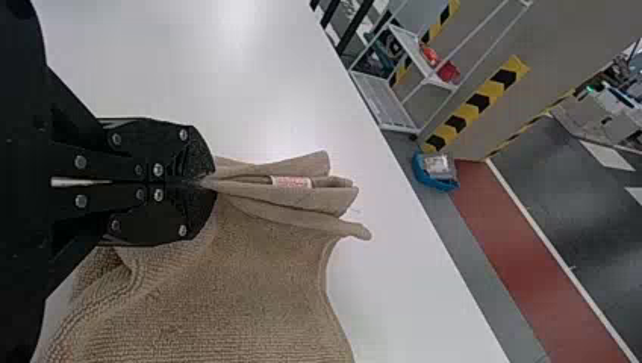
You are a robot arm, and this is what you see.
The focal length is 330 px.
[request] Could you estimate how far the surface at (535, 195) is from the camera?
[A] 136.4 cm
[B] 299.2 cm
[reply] [B]
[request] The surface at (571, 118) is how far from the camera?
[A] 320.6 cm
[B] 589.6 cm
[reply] [B]
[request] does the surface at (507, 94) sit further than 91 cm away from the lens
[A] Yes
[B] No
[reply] [A]
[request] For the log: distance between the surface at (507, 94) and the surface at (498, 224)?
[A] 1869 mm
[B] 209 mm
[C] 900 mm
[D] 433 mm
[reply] [C]
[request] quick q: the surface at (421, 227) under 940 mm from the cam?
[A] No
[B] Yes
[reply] [B]
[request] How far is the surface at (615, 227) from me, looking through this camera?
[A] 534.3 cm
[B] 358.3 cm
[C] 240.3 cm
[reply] [B]
